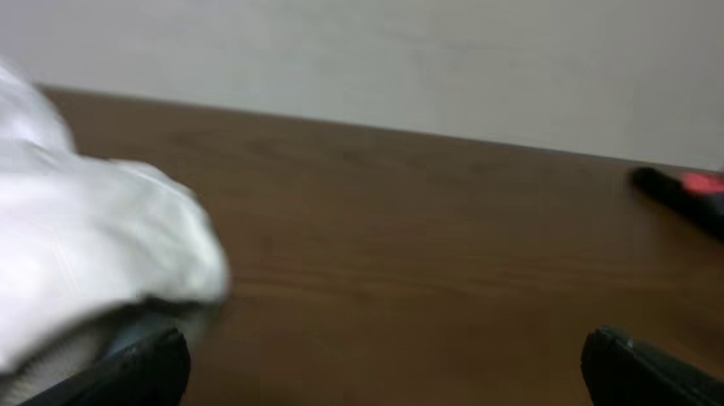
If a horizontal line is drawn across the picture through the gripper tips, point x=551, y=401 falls below it.
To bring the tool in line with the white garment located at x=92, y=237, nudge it left.
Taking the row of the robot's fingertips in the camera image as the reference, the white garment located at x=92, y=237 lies above it.
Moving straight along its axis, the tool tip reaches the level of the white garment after 3.6 inches.
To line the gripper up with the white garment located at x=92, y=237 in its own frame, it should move 5.3 inches left and 1.1 inches down.
